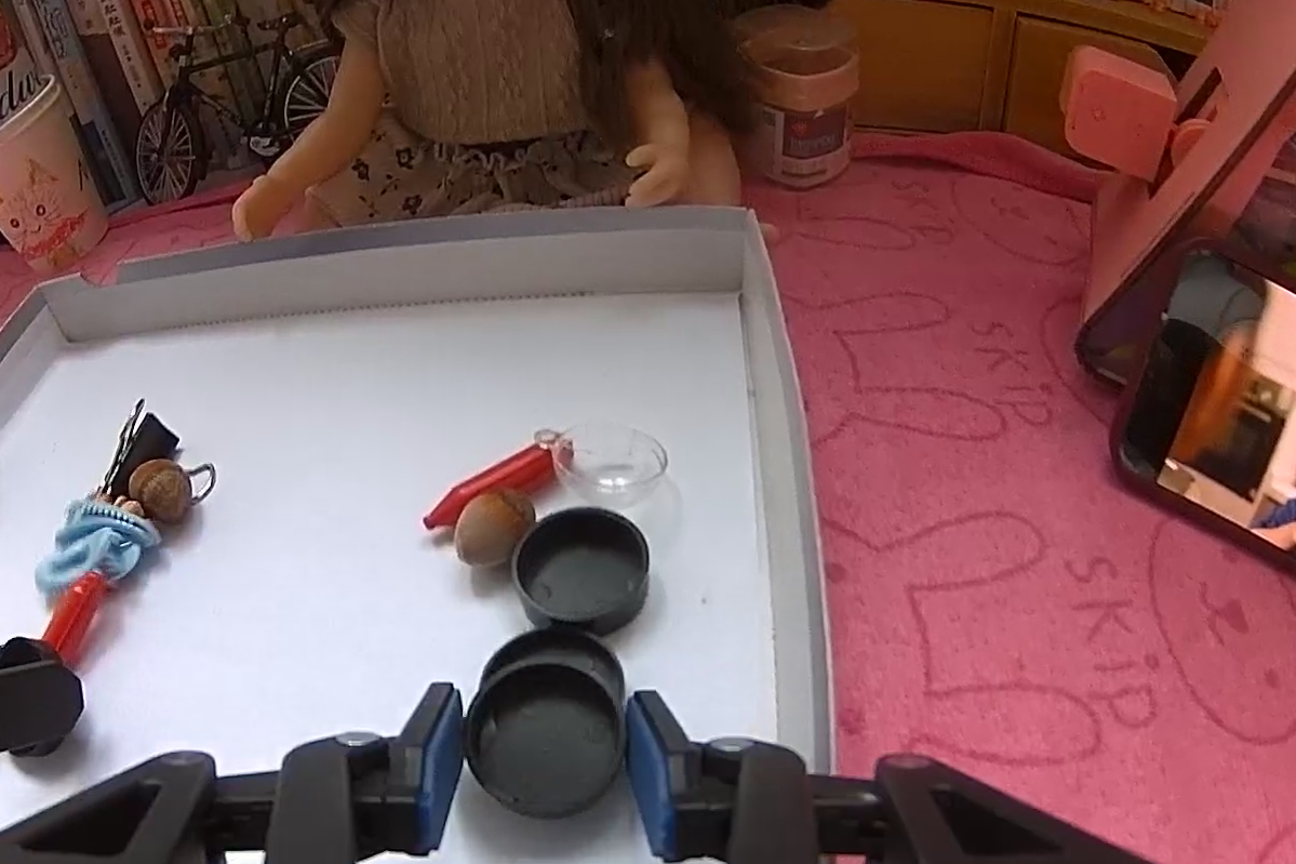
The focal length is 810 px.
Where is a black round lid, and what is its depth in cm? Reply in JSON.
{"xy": [543, 728], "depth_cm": 15.8}
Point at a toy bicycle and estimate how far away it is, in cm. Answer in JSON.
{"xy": [171, 157], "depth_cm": 38.8}
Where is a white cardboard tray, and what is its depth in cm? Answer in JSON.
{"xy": [345, 376], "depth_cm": 26.9}
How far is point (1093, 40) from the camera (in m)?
0.266
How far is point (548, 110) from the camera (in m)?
0.282
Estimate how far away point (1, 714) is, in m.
0.156
